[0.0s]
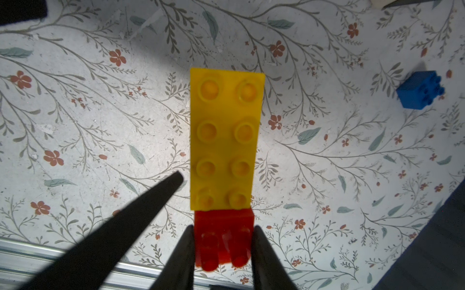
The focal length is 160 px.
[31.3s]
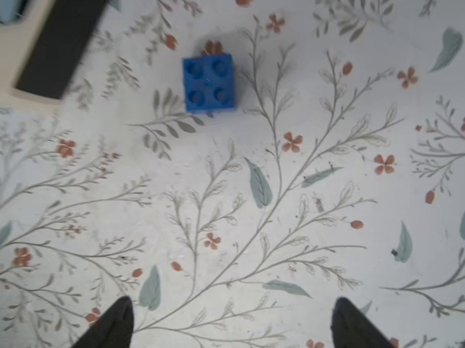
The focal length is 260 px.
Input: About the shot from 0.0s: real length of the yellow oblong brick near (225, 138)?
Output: 64 mm
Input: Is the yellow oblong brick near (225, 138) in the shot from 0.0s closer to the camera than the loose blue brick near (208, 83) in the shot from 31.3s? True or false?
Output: true
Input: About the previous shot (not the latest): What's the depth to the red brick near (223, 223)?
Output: 85 mm
